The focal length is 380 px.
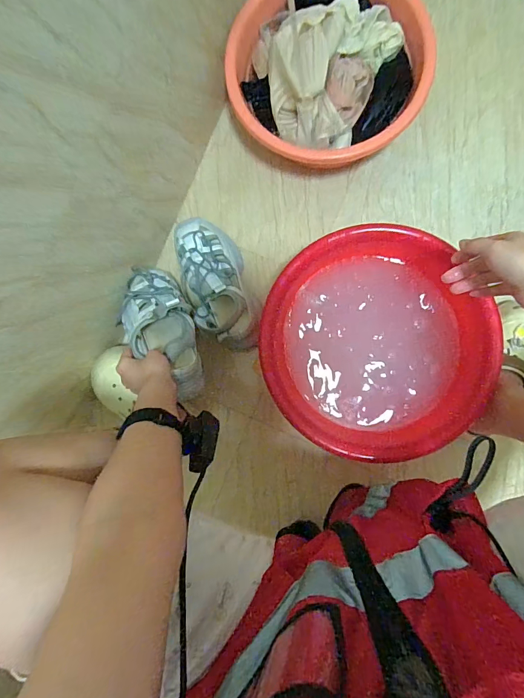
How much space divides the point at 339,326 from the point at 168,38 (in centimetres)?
49.4

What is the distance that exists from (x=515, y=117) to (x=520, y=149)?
0.063 m

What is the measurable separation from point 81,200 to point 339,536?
53.0cm

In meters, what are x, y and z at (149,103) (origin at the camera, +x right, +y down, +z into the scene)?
(-0.163, -0.363, 0.566)

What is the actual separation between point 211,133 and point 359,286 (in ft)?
1.385

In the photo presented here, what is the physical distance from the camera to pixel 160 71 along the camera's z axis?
21.98 inches

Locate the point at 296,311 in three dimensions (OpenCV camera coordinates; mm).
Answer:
(62, -64, 642)

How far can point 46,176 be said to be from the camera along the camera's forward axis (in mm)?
462

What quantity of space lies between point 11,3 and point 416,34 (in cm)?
57.7

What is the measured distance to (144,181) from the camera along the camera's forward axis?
0.630 m

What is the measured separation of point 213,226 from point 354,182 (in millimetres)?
282

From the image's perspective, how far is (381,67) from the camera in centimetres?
62.4

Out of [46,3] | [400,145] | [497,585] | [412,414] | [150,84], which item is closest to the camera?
[497,585]

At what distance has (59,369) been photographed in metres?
0.650

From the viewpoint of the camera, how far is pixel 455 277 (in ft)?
1.485

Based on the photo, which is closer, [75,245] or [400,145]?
[75,245]

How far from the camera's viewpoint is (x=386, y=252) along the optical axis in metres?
0.608

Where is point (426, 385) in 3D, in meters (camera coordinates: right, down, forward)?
(0.285, 0.063, 0.631)

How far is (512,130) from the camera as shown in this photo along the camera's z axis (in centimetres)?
68.1

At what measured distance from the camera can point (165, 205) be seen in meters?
0.711

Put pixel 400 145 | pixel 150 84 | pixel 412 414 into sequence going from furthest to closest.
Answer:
pixel 400 145 → pixel 412 414 → pixel 150 84

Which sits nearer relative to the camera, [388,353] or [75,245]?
[75,245]

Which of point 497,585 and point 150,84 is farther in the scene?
point 150,84
